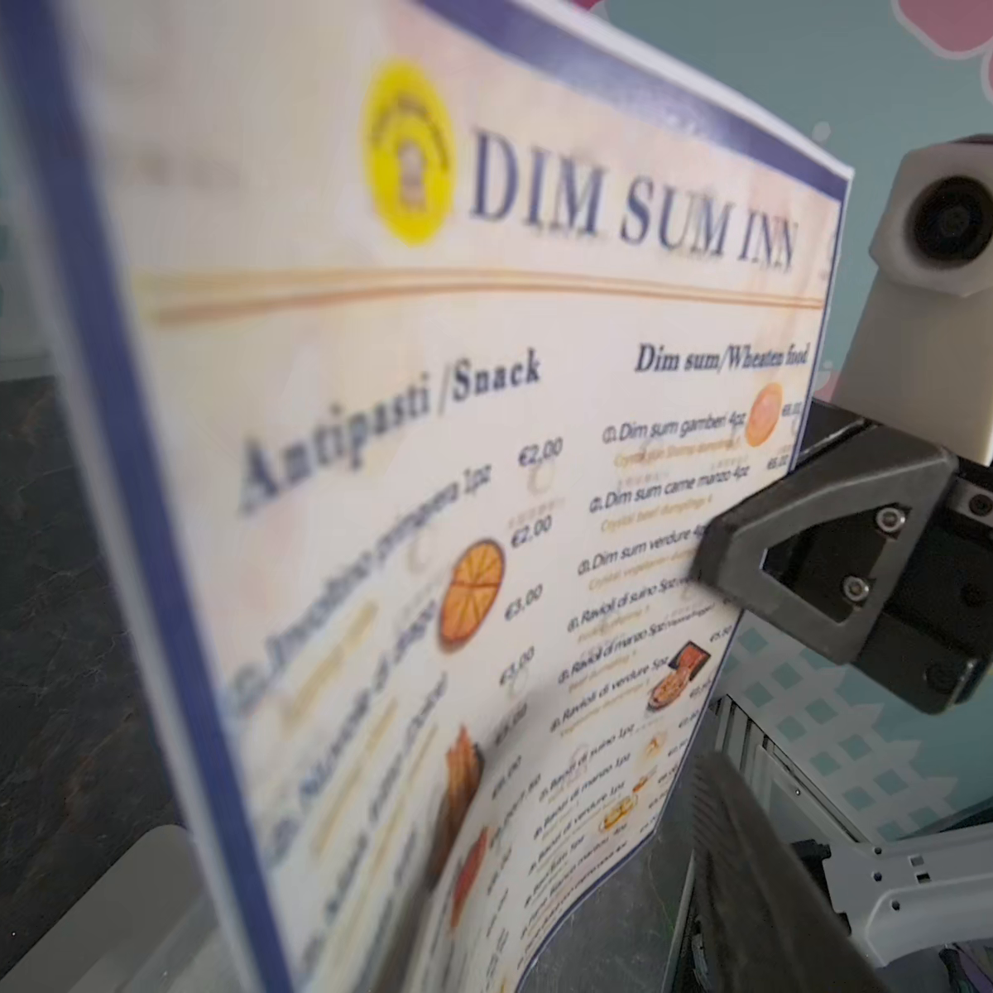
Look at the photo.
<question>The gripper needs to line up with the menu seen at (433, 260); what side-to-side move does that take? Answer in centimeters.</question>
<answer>1.2 cm to the left.</answer>
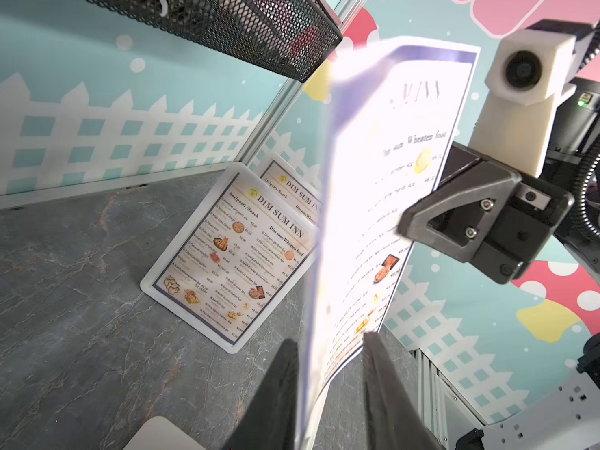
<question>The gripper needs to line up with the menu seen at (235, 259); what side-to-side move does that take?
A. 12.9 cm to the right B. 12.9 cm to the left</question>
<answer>B</answer>
